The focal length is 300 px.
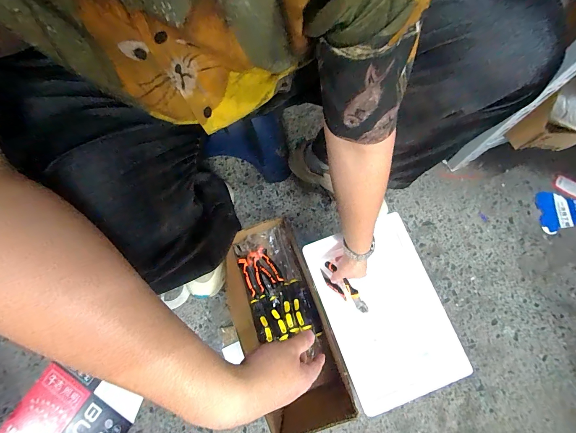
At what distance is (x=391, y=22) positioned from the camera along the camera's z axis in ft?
0.80

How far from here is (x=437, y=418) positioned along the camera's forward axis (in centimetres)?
65.2

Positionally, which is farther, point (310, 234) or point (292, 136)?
point (292, 136)

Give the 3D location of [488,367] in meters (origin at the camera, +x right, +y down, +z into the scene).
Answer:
(0.467, 0.351, 0.669)

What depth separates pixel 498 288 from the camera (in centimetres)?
71.5

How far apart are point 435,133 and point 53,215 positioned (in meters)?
0.48

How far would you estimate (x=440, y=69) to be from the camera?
0.37m

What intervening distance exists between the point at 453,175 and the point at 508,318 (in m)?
0.38

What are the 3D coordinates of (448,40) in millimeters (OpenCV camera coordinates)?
(187, -203, 353)

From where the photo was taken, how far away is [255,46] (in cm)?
29.9

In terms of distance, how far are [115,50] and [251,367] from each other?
305 mm

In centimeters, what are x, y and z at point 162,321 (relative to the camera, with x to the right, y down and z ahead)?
(-9.9, 8.3, 24.0)

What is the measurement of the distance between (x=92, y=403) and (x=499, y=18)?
0.99m

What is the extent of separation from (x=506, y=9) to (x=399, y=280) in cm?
47.4

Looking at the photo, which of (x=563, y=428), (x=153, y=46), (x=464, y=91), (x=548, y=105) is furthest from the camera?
(x=563, y=428)

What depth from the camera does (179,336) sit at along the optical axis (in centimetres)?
24.1

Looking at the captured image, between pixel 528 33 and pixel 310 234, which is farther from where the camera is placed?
pixel 310 234

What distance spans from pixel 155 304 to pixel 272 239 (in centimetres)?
50.6

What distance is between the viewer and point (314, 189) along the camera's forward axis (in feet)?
2.67

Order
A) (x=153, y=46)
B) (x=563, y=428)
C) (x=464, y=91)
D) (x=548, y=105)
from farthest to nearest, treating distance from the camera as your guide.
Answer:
1. (x=563, y=428)
2. (x=548, y=105)
3. (x=464, y=91)
4. (x=153, y=46)

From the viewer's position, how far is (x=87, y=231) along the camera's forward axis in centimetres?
24.2

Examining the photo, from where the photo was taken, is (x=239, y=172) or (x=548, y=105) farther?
(x=239, y=172)

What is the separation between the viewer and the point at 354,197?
444 mm
